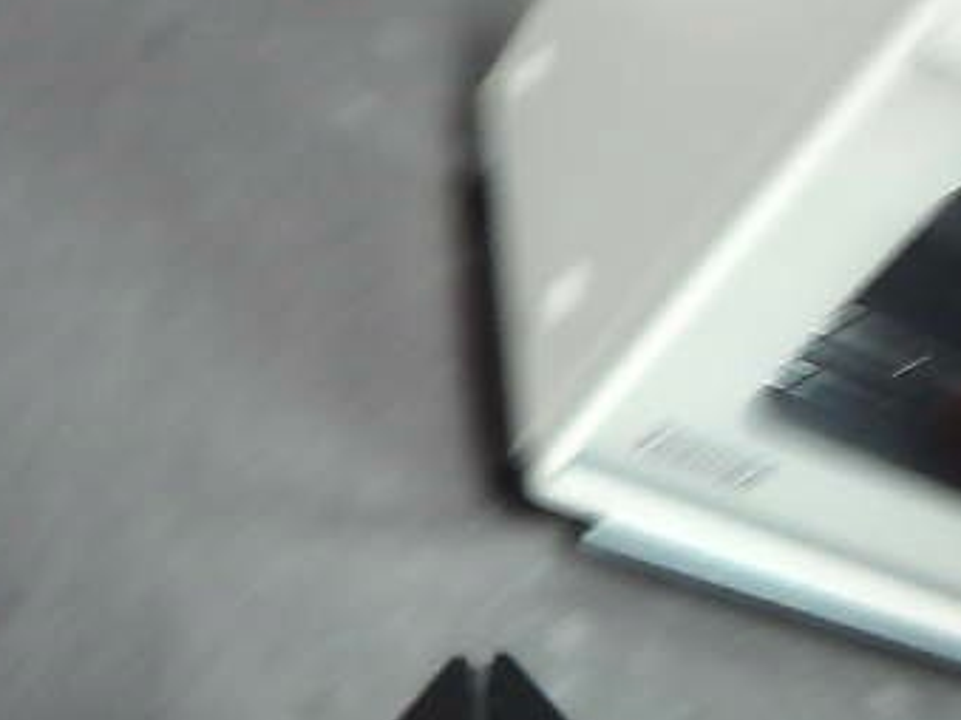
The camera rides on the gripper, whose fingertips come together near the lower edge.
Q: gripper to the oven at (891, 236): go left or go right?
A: right
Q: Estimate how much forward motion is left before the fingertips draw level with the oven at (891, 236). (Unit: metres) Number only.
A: 0.185
